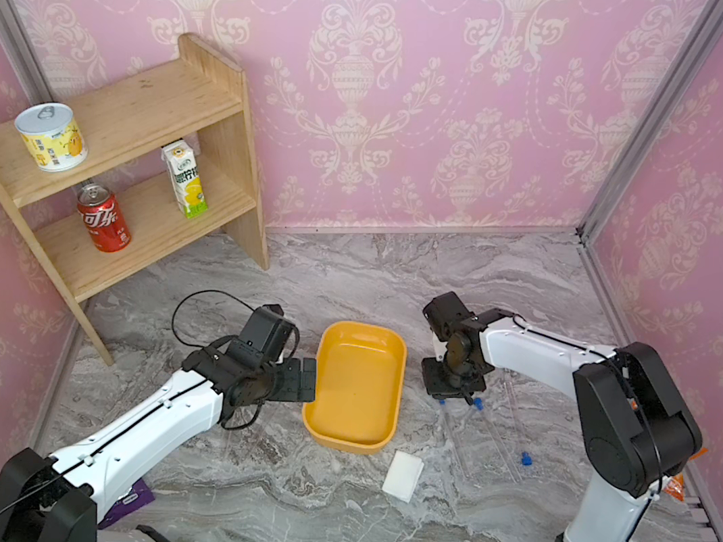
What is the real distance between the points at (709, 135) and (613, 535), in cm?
72.6
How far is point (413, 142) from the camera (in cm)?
106.8
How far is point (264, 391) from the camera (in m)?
0.696
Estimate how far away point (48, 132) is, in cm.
67.5
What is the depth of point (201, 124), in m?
0.796
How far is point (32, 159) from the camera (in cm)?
70.1
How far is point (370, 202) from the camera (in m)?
1.199
